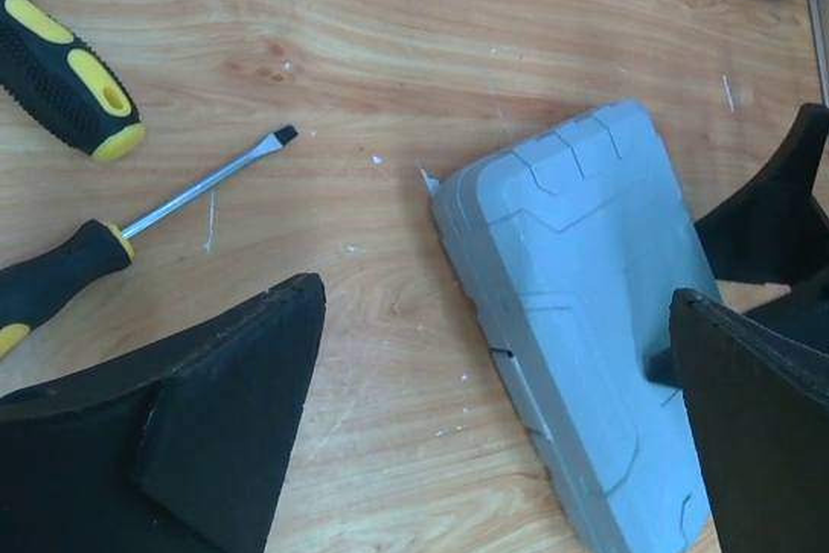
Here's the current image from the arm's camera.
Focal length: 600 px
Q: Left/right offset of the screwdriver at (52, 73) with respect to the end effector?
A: left by 5.1 inches
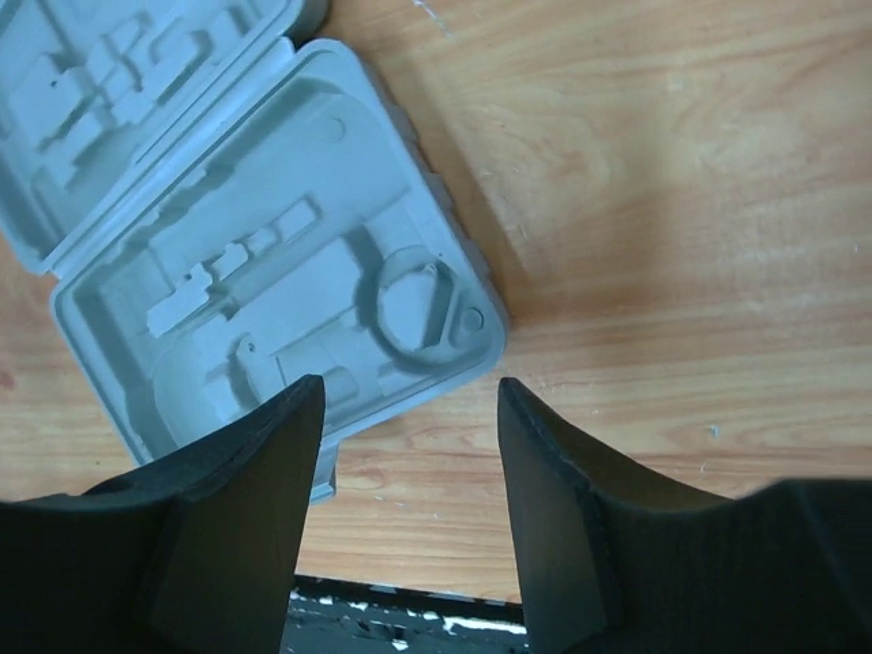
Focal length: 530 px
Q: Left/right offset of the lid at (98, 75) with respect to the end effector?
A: left by 5.2 inches
